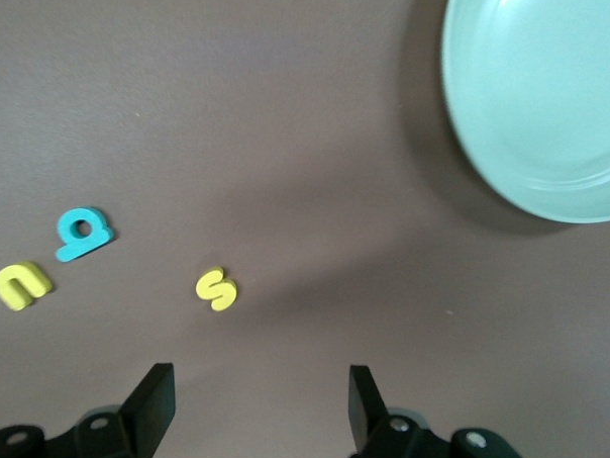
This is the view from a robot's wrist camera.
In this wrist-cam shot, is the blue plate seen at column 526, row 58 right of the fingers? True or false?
true
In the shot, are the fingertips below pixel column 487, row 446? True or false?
False.
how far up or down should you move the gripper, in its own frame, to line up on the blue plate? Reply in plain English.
In the gripper's frame, the blue plate sits relative to its pointing line, up or down, at 156 mm up.
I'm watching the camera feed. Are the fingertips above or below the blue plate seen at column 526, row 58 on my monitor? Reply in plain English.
The fingertips appear below the blue plate seen at column 526, row 58 in the picture.
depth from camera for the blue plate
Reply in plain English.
The blue plate appears at a camera distance of 224 mm.
